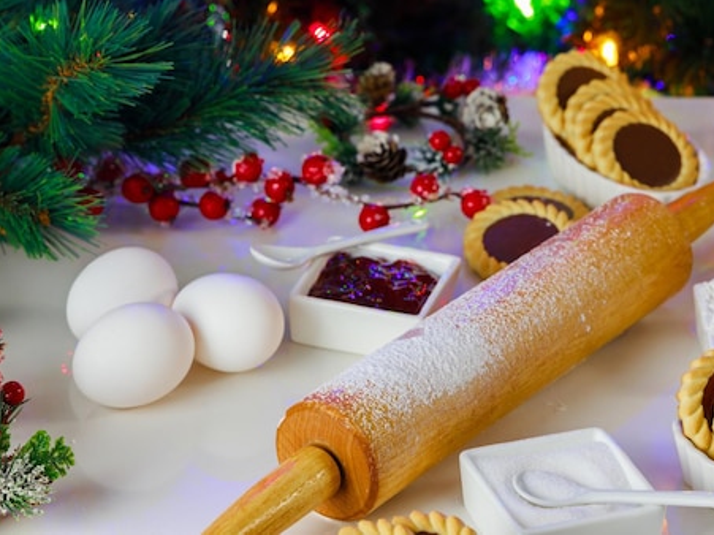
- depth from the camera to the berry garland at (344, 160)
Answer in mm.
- Roughly 1127 mm.
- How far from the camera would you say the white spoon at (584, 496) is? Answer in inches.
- Roughly 32.3 in from the viewpoint.
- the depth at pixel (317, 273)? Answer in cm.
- The camera is 98.2 cm from pixel (317, 273).
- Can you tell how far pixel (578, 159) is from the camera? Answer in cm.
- The camera is 110.0 cm from pixel (578, 159).
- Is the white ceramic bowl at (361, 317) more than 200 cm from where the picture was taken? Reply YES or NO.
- NO
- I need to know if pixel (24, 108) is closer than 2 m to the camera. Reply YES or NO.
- YES
